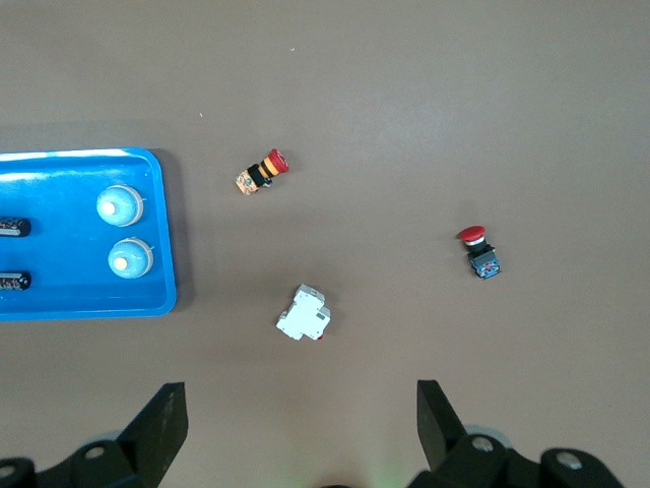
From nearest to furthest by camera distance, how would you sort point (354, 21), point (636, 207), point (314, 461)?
point (354, 21) → point (636, 207) → point (314, 461)

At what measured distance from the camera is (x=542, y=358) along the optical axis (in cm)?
66.3

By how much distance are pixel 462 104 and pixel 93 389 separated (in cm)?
78.0

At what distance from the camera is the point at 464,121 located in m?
0.587

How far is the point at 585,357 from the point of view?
660mm

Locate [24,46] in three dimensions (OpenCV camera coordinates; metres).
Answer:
(-0.447, -0.295, 0.577)

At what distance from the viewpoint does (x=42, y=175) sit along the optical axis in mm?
612

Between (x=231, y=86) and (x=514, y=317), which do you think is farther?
(x=514, y=317)

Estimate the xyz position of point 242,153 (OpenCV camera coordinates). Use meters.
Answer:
(-0.131, -0.142, 0.604)

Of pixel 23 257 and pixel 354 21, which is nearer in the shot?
pixel 354 21

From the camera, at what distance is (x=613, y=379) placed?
26.28 inches

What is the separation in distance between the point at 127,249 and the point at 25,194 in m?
0.195

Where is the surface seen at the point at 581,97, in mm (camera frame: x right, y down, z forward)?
(376, -220, 576)

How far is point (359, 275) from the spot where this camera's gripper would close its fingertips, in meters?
0.480

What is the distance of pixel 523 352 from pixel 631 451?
282 mm

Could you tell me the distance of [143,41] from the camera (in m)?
0.573

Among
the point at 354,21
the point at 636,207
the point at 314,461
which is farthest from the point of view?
the point at 314,461

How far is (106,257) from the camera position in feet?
2.089

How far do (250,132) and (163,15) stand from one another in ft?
0.672

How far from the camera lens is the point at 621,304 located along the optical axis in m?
0.640

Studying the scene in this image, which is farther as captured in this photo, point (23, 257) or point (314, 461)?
point (314, 461)

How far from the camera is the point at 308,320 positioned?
0.619m

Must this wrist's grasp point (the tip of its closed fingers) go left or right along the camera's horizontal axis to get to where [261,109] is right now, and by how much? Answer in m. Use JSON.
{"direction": "left", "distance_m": 0.088}

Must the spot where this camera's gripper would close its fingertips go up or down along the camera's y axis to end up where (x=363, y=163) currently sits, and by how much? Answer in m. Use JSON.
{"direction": "up", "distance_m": 0.186}

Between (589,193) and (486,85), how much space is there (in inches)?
9.17

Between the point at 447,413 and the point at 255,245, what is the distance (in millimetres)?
535

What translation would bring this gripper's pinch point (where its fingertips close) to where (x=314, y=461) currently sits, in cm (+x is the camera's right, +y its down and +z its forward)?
(-1.3, 33.3, 54.9)
